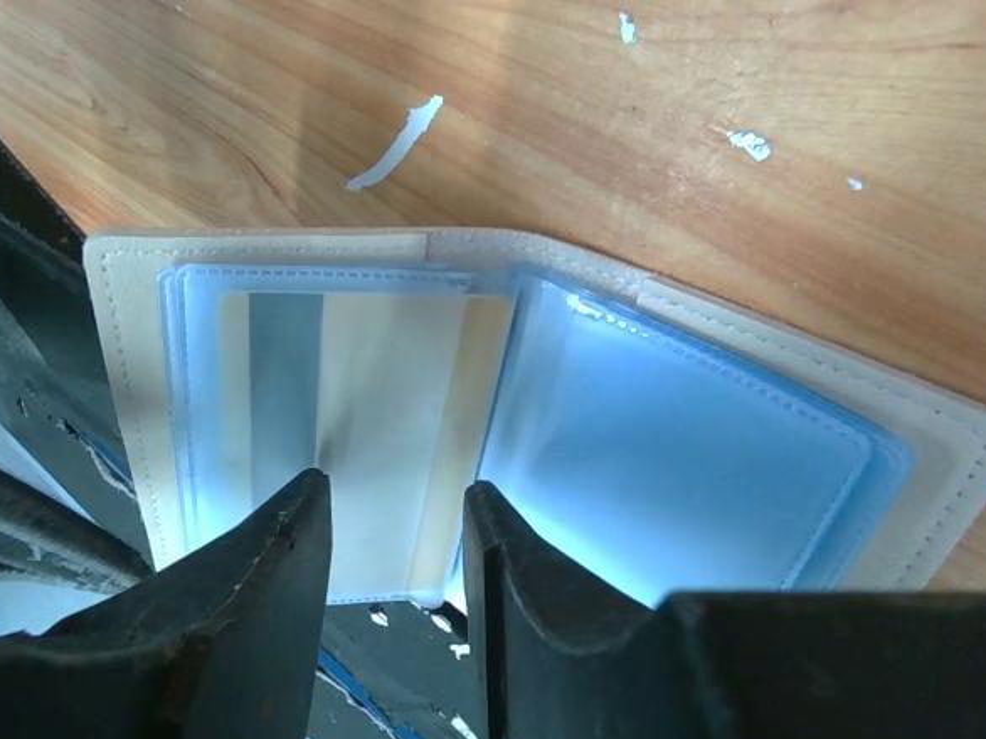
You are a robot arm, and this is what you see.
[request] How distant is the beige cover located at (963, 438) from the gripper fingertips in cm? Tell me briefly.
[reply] The fingertips are 9.7 centimetres from the beige cover.
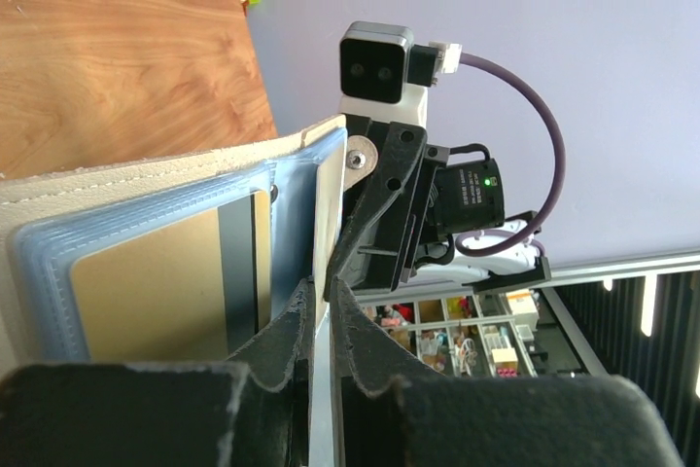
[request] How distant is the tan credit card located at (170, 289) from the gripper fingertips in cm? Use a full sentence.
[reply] The fingertips are 6.1 centimetres from the tan credit card located at (170, 289).
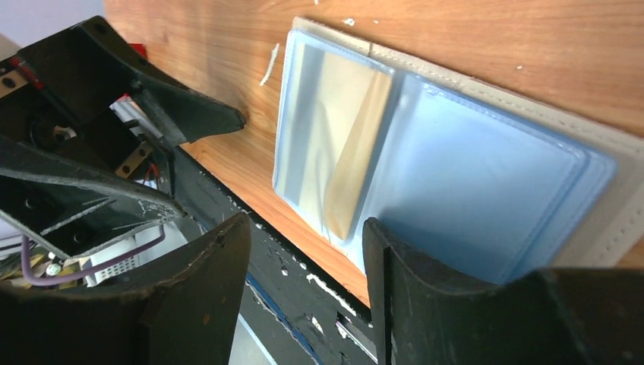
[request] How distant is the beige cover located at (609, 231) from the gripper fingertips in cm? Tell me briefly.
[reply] The fingertips are 10.5 centimetres from the beige cover.
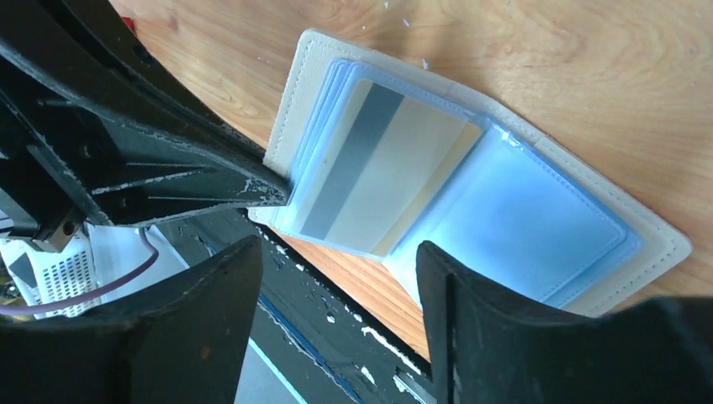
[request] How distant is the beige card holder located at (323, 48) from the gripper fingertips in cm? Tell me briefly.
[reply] The fingertips are 7.5 centimetres from the beige card holder.
